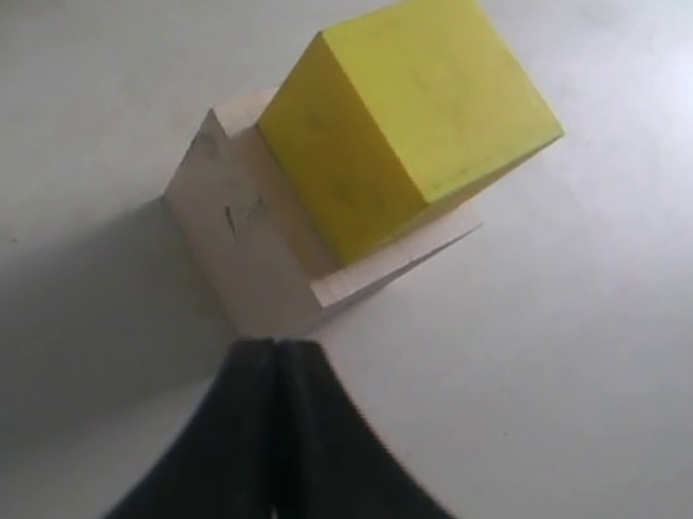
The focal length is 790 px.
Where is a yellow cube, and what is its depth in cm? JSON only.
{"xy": [409, 105], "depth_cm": 23.0}
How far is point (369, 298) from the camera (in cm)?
35.8
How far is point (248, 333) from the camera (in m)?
0.321
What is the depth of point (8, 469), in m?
0.281
